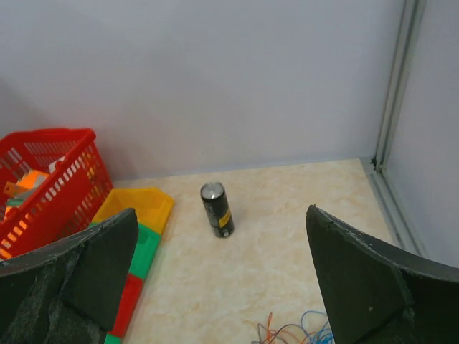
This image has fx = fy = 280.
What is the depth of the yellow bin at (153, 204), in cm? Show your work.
True size ≈ 18.6 cm
Opposite edges: (105, 201), (169, 213)
Size in the image = √((169 − 105)² + (213 − 201)²) = 65 px
Depth = focal length × true size / size in the image = 280 × 18.6 / 65 = 80.1 cm
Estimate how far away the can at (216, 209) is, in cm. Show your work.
True size ≈ 5.1 cm
Opposite edges: (206, 212), (228, 207)
Size in the image = √((228 − 206)² + (212 − 207)²) = 23 px
Depth = focal length × true size / size in the image = 280 × 5.1 / 23 = 62.1 cm
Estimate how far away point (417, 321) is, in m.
0.065
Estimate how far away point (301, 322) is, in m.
0.528
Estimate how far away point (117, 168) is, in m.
0.953
